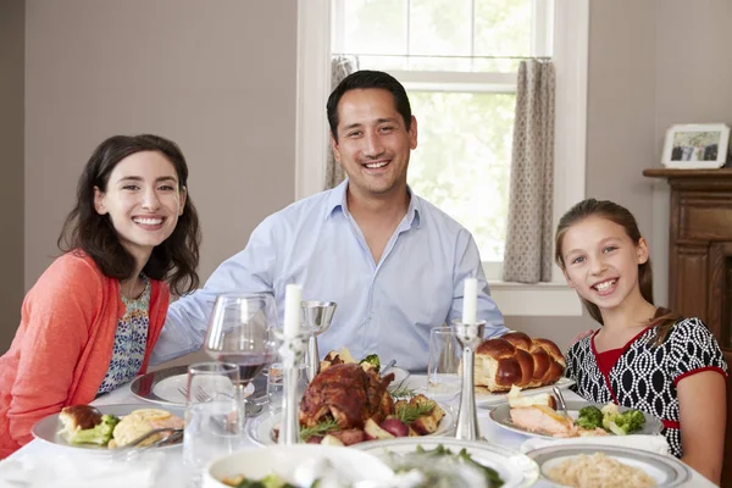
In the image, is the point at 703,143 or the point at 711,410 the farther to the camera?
the point at 703,143

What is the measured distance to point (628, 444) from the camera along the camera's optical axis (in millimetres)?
1293

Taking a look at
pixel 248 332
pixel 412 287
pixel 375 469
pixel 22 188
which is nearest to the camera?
pixel 375 469

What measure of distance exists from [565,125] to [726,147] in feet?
2.66

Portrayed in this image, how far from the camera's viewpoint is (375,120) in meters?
2.56

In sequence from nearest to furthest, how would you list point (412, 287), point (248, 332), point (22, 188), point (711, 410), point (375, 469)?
point (375, 469) < point (248, 332) < point (711, 410) < point (412, 287) < point (22, 188)

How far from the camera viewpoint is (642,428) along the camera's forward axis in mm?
1427

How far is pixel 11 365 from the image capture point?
1.86m

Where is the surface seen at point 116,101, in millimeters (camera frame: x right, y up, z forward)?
(-1288, 734, 4273)

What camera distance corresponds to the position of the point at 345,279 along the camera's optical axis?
8.20ft

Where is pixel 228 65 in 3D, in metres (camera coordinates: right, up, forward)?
(-0.71, 0.93, 4.31)

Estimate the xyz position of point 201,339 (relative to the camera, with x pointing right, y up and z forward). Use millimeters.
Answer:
(-435, -254, 2193)

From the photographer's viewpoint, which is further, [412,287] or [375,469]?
[412,287]

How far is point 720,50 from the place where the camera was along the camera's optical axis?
176 inches

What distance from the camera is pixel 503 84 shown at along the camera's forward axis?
4.49 metres

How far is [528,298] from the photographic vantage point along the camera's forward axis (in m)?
4.44

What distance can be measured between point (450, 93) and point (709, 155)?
1.38m

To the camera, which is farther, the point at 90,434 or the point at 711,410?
the point at 711,410

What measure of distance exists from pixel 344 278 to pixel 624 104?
2619mm

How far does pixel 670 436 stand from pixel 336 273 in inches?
41.5

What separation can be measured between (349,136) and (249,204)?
184 cm

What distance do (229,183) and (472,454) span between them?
3.43m

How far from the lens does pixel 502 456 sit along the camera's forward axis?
1.05 meters
